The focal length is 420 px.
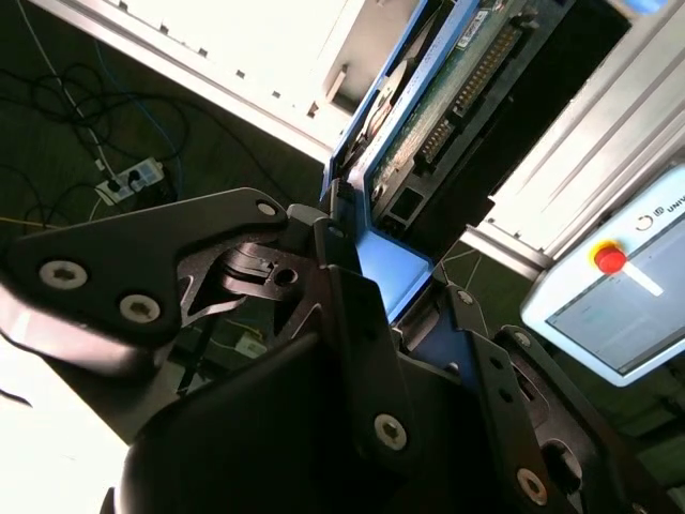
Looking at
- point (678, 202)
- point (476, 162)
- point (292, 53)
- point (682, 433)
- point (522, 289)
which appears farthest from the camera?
point (682, 433)

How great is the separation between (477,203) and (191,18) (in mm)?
390

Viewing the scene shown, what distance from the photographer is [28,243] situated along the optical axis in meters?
0.068

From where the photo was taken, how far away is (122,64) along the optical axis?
1200 millimetres

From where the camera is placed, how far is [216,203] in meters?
0.101

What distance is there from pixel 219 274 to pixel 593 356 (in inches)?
23.56

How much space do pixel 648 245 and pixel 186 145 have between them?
48.41 inches

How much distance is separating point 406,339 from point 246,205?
6.3cm

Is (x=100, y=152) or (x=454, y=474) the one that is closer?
(x=454, y=474)

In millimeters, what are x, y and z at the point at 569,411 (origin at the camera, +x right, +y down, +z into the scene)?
(56, 38, 102)

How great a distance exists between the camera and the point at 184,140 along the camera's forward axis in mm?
1310

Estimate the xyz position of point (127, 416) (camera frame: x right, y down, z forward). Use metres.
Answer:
(-0.032, 0.024, 0.063)

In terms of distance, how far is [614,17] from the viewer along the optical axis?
0.098 meters

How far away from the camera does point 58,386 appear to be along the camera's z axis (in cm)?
6.3

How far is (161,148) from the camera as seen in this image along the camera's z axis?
52.04 inches

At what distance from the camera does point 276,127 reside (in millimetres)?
447

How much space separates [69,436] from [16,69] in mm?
1557

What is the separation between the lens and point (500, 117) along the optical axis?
4.39 inches

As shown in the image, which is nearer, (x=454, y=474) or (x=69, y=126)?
(x=454, y=474)

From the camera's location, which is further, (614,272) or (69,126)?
(69,126)

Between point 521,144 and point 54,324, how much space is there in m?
0.112

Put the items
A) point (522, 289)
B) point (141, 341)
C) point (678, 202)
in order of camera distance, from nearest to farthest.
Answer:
point (141, 341)
point (678, 202)
point (522, 289)

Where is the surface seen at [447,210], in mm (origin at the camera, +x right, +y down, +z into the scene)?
(32, -13, 125)
